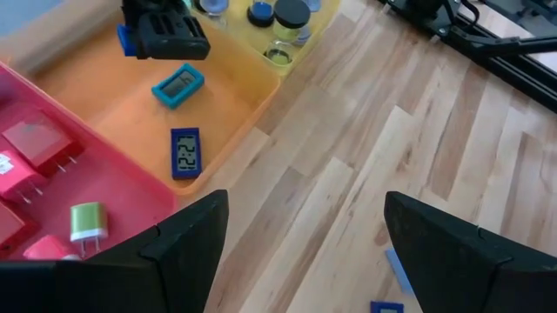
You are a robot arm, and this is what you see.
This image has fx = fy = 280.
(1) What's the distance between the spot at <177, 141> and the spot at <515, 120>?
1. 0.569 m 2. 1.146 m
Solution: 1.
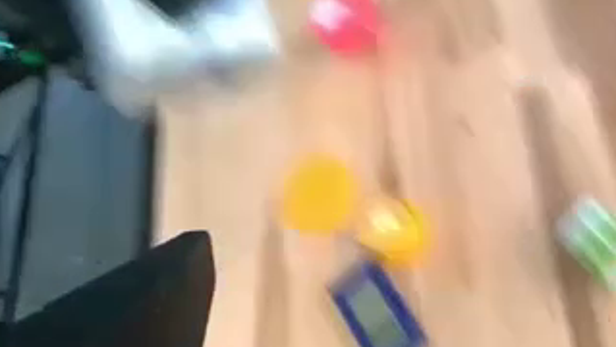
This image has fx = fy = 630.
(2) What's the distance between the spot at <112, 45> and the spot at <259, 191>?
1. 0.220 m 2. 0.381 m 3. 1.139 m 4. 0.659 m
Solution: 2.
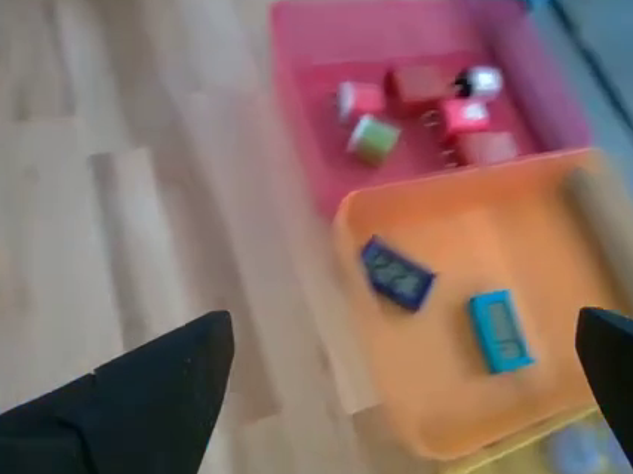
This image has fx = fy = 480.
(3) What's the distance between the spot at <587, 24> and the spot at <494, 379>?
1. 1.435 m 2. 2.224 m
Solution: 2.
